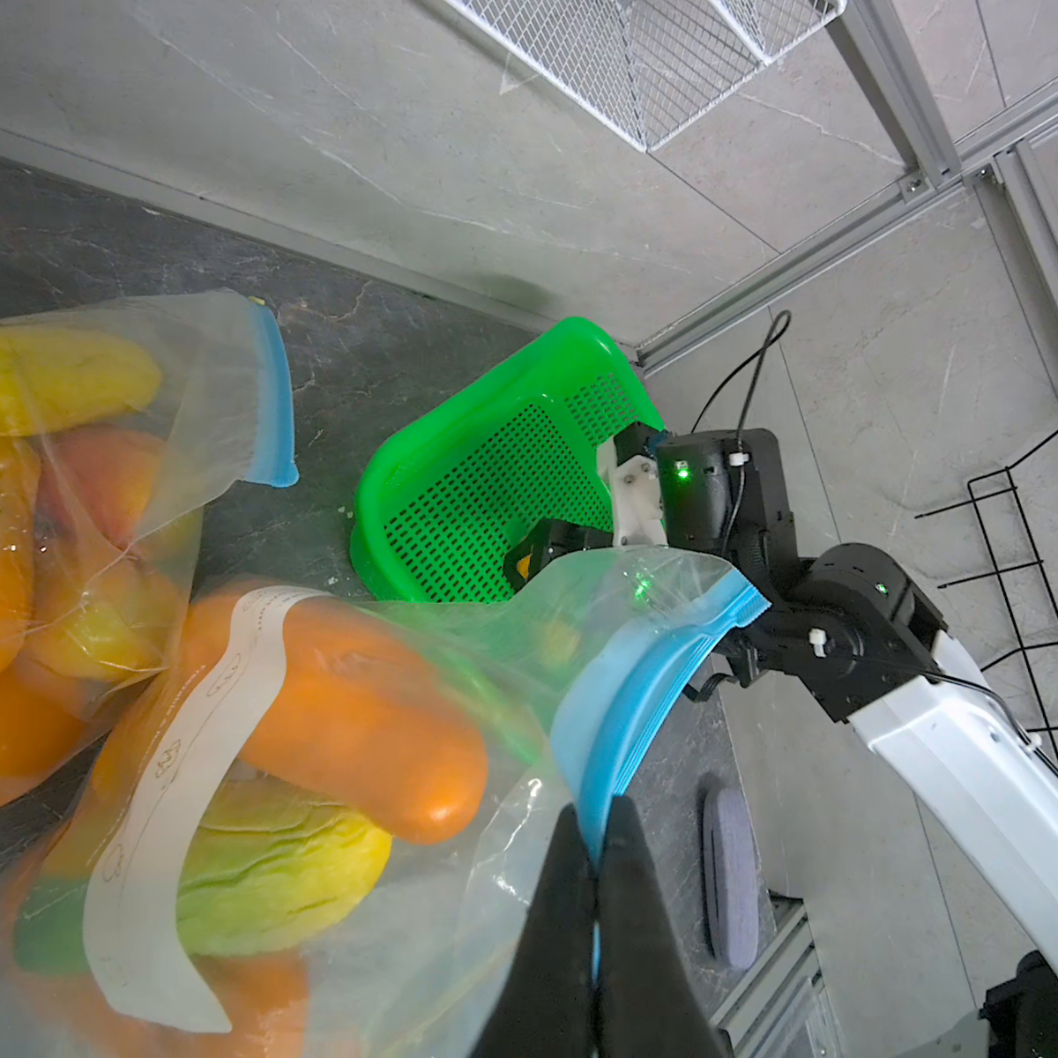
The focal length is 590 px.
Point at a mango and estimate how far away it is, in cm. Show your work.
Pixel: (19, 380)
Edge pixels: (36, 324), (36, 433)
Size in pixels = 433 - 324 = 109 px
Actual size ≈ 4.7 cm
Depth = focal length * actual size / size in pixels = 590 * 4.7 / 109 = 25.4 cm
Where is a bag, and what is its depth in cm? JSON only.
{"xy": [366, 850], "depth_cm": 21.8}
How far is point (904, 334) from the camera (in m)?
0.70
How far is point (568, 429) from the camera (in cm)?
67.3
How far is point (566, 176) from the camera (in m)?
0.54
